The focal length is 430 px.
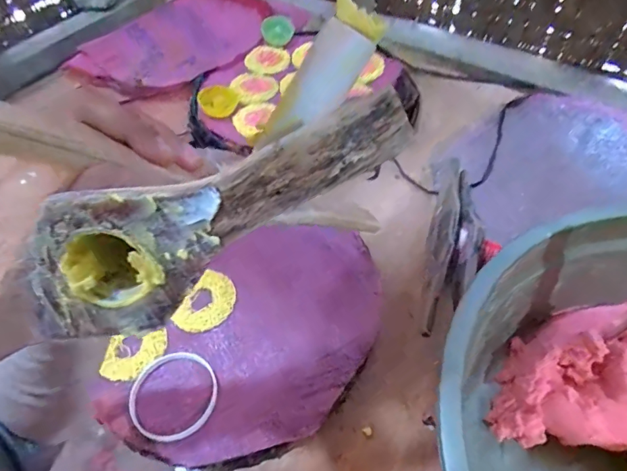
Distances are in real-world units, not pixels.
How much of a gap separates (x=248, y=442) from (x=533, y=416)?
0.903 feet

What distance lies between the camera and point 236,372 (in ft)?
1.536

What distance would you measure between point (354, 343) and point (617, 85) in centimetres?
66.4

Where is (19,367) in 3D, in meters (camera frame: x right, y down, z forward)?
(-0.196, 0.088, 0.283)

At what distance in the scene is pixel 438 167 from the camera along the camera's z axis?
622 millimetres

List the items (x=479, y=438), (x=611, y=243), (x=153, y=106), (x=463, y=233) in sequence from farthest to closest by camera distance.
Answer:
(x=153, y=106) > (x=463, y=233) > (x=479, y=438) > (x=611, y=243)

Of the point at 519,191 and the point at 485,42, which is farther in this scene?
the point at 485,42

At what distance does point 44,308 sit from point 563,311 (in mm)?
490

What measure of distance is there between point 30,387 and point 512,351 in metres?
0.456

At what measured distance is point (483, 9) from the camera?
79.8cm

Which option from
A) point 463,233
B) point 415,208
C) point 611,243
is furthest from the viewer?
point 415,208

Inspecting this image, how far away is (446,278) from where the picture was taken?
462 mm

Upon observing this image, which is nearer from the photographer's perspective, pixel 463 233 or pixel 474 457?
pixel 474 457

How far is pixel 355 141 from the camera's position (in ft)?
0.534

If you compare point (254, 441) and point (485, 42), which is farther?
point (485, 42)

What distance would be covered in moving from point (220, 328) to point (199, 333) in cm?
2.4

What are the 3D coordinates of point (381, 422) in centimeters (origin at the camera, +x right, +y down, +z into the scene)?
(7.2, 19.8, 45.0)

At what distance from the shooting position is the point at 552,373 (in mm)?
422

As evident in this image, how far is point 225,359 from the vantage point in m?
0.478

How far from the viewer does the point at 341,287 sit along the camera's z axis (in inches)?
20.37

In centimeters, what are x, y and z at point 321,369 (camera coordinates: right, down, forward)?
(0.8, 14.5, 46.0)

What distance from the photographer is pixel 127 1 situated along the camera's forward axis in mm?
1033

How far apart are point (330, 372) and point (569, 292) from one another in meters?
0.267
